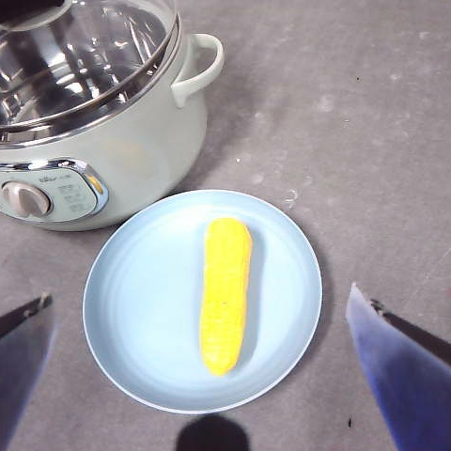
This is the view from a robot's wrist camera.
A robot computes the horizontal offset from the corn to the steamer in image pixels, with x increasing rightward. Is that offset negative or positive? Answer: Negative
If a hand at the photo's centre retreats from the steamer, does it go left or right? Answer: Right
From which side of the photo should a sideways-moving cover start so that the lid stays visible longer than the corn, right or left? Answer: Right
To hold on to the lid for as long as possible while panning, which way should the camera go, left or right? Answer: Left
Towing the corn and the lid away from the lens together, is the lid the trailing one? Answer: No
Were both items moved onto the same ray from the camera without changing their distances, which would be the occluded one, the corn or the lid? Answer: The lid
